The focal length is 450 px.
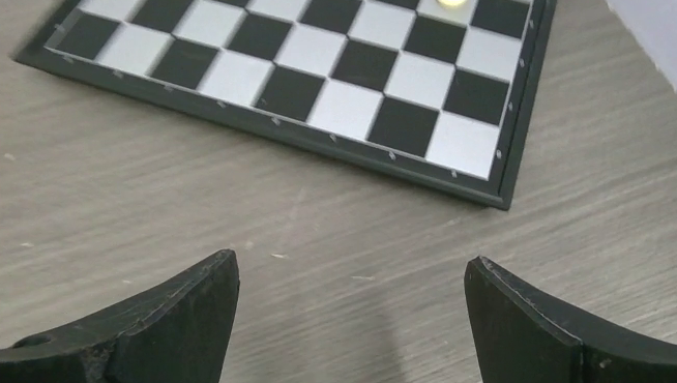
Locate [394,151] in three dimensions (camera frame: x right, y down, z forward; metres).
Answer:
(0.032, -0.022, 0.254)

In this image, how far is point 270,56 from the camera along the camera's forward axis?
28.7 cm

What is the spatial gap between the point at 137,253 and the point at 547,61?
0.290 metres

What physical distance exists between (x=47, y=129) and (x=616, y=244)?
35.3 centimetres

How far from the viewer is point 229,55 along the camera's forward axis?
11.36 inches

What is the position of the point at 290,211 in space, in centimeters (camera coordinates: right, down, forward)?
(-2.7, 1.2, 26.1)

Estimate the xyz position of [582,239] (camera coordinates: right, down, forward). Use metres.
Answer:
(0.139, 0.027, 0.247)

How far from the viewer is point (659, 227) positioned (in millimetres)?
249

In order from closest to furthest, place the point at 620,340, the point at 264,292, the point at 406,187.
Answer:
the point at 620,340 → the point at 264,292 → the point at 406,187

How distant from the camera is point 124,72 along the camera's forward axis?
28.5cm

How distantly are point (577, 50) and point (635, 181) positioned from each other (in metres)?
0.105

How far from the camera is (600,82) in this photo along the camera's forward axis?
0.297m

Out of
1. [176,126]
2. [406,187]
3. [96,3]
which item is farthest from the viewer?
[96,3]

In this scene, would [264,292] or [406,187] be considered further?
[406,187]

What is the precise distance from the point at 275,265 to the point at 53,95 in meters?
0.194

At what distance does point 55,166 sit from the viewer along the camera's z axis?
28.1cm

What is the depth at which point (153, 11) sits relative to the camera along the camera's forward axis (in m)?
0.307

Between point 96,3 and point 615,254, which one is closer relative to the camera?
point 615,254

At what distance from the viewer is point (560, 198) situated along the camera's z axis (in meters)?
0.259

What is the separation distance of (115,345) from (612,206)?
10.61 inches

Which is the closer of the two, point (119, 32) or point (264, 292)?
point (264, 292)

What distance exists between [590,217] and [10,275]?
0.328 metres

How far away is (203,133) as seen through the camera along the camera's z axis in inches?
11.34
